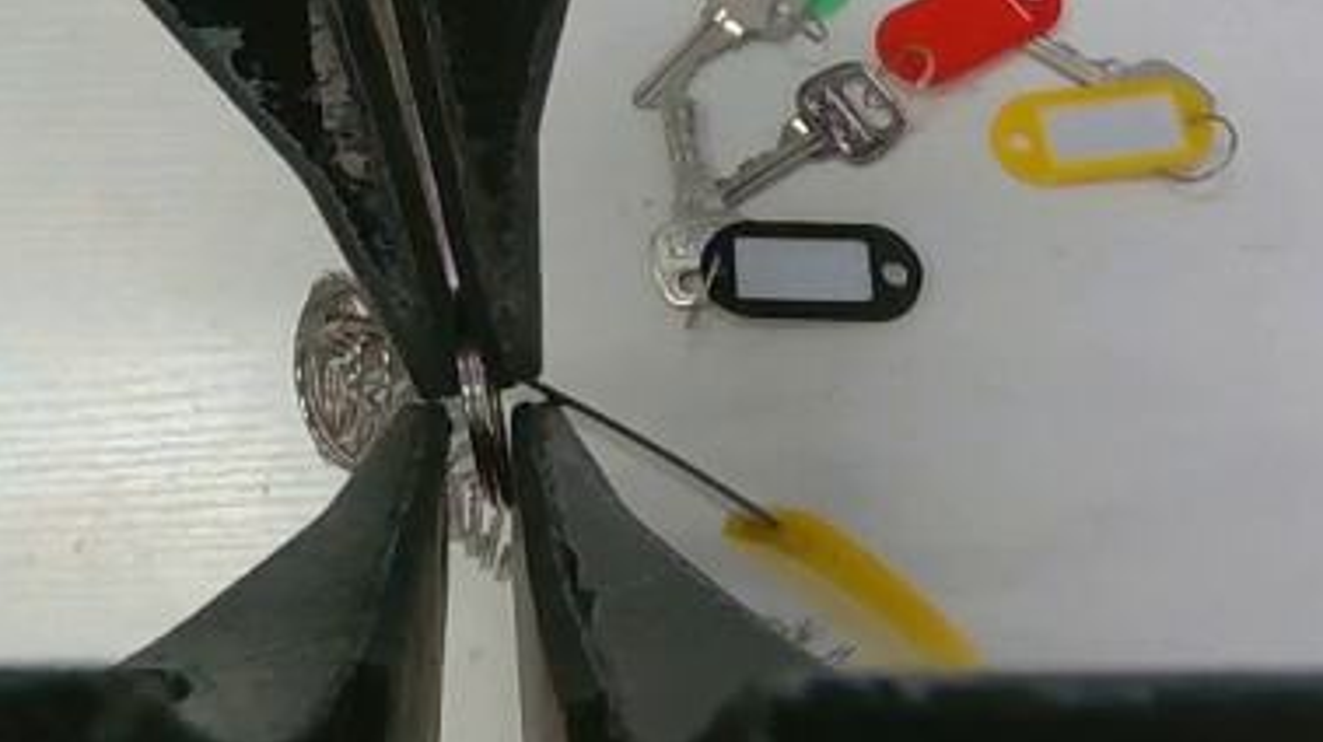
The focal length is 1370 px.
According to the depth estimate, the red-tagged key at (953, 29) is 31.5 centimeters from the camera.
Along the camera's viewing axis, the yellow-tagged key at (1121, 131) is 30.6 centimeters out.
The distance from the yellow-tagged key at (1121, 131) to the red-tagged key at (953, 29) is 4.4 centimeters.
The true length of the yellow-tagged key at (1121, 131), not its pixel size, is 4.8 centimeters.
